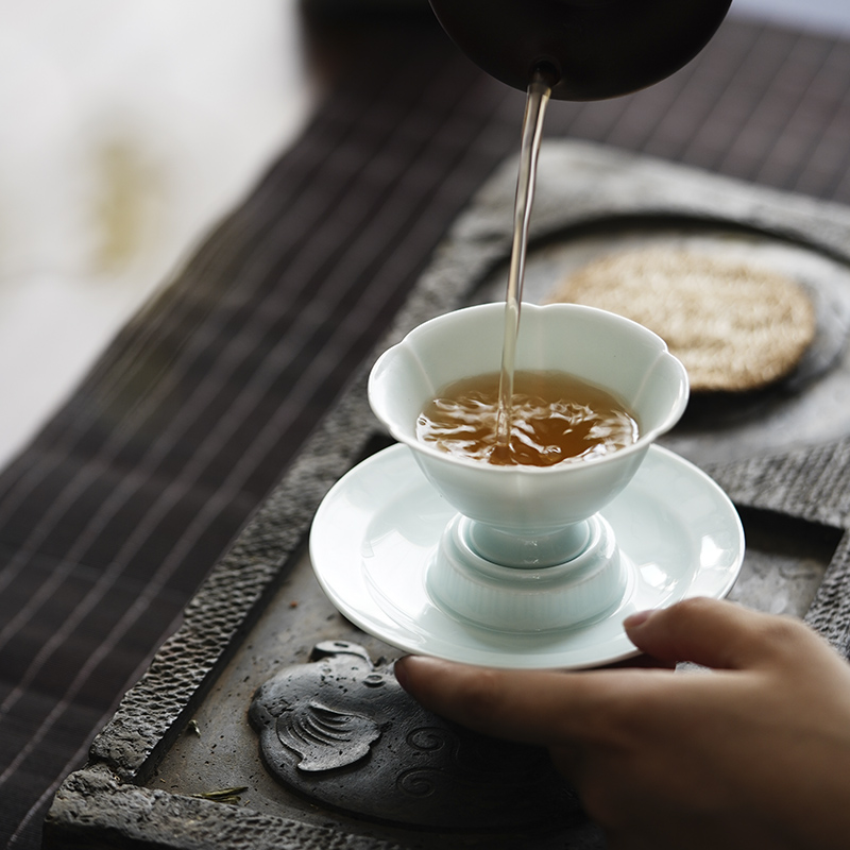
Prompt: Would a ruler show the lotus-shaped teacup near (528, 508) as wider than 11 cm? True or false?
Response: false

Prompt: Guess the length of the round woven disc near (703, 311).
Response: 8.4 cm

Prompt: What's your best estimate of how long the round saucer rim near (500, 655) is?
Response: 9.8 cm

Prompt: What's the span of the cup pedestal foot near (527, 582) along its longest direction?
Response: 4.8 cm

